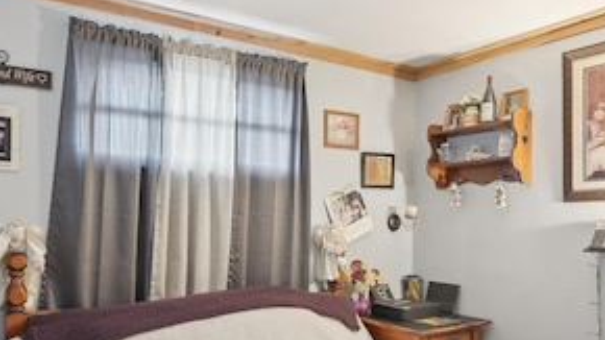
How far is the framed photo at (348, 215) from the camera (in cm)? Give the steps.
Endpoints: (339, 190), (357, 240)
Physical size ~ 33.7 cm
Size in pixels = sqrt((357 - 339)**2 + (240 - 190)**2) = 53 px
Focal length ~ 540 px
Distance from the camera = focal length * physical size / size in pixels = 540 * 33.7 / 53 = 343.4 cm
